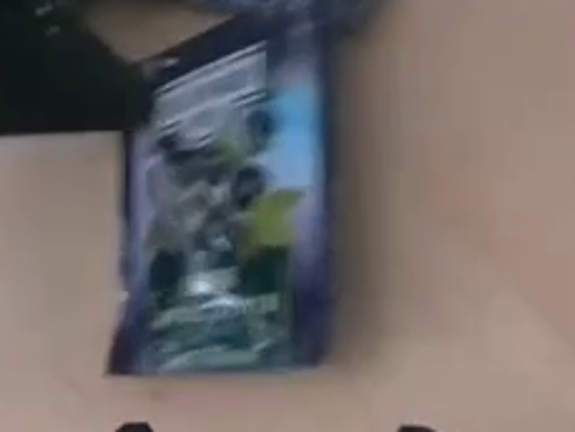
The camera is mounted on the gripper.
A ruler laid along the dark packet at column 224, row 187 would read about 74 mm.
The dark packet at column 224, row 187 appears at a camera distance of 171 mm.
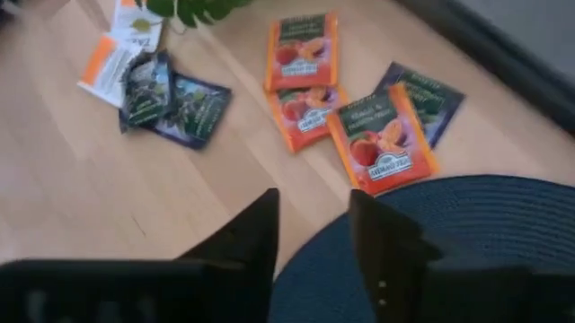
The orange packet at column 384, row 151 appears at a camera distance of 229 mm.
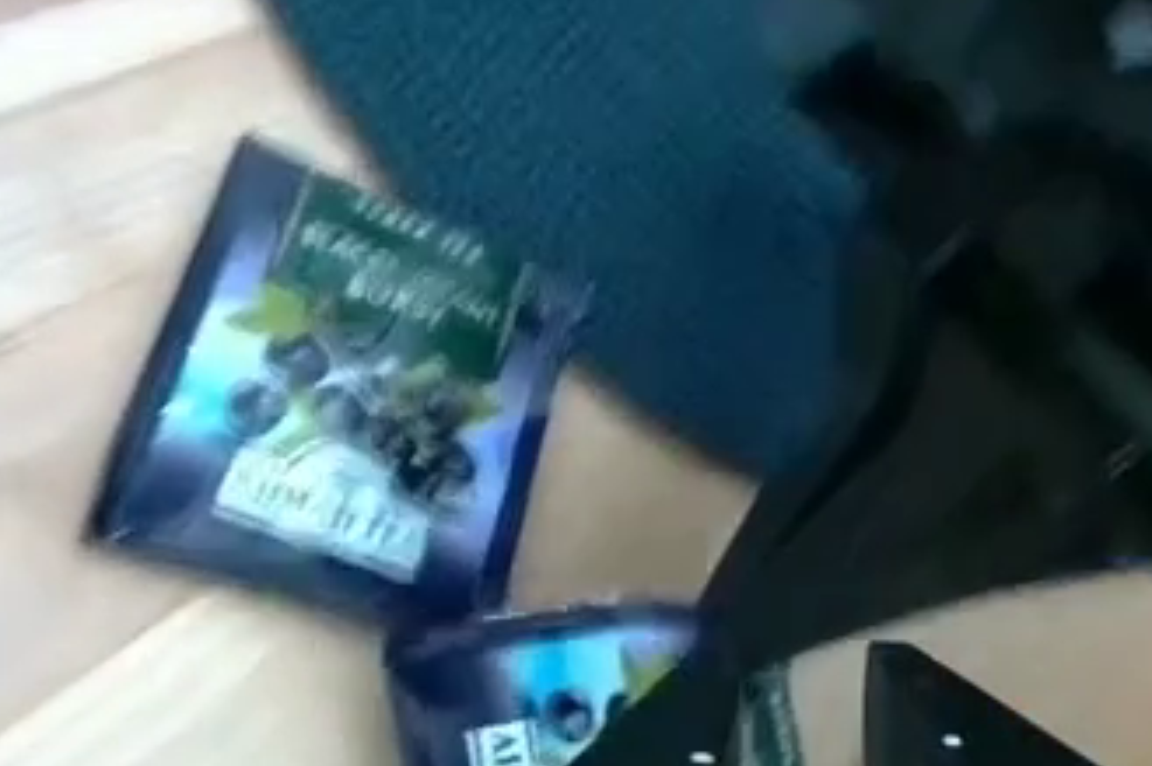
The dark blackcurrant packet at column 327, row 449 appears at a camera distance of 183 mm.
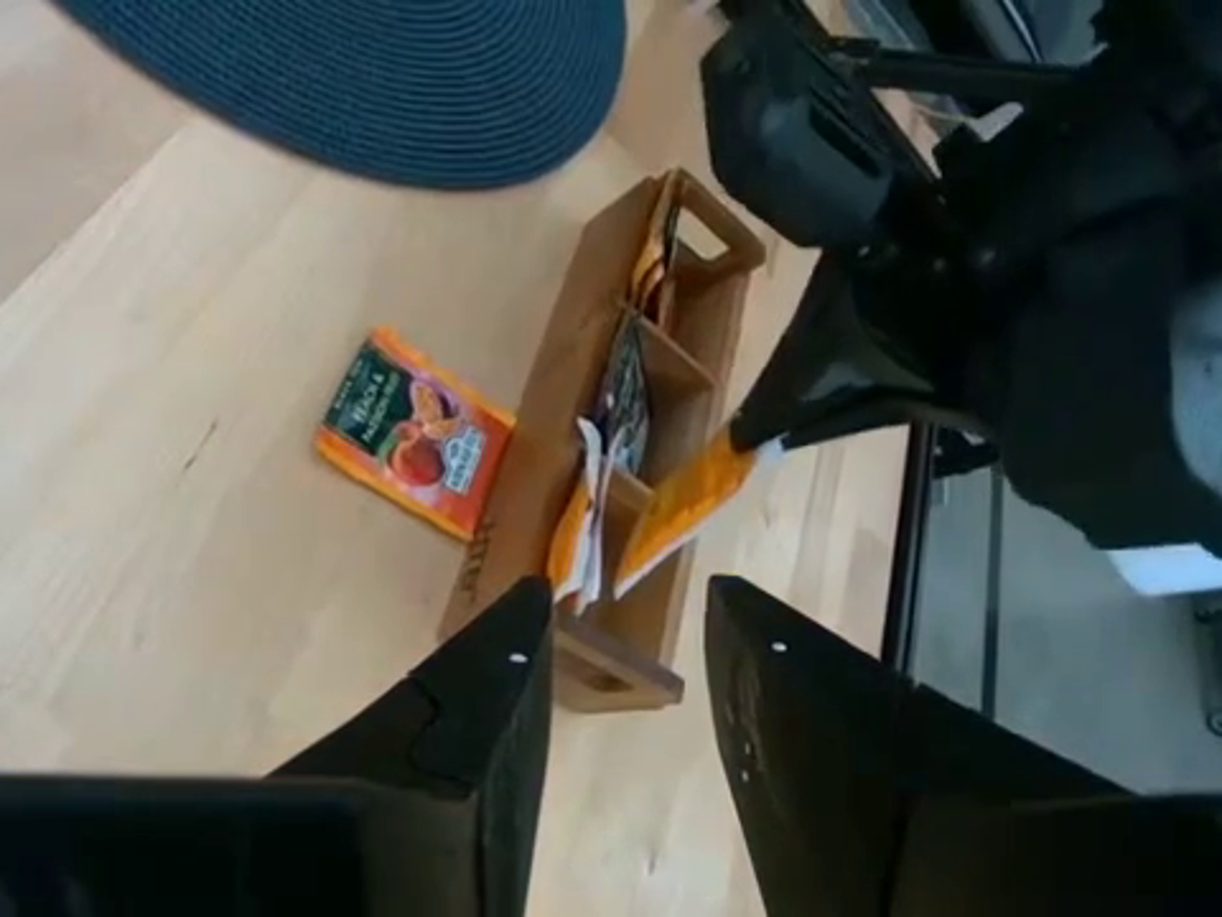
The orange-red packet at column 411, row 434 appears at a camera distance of 333 mm.
